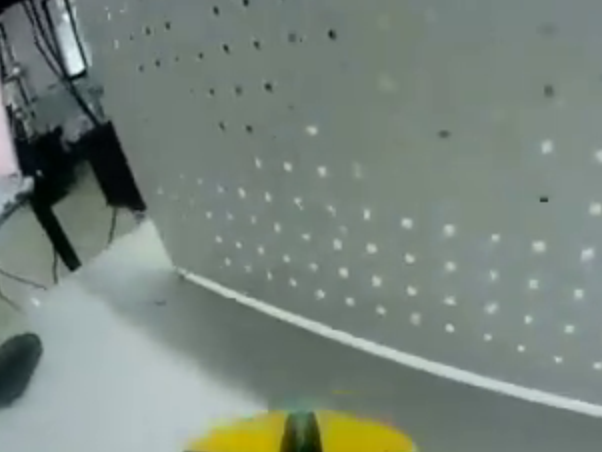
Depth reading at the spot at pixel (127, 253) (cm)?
54.3

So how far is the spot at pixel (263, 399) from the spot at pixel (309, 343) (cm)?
6.3

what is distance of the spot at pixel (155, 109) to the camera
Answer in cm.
31.7

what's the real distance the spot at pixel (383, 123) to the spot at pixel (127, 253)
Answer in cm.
44.6

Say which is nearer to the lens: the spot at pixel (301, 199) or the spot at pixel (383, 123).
spot at pixel (383, 123)

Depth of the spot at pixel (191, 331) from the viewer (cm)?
38.6

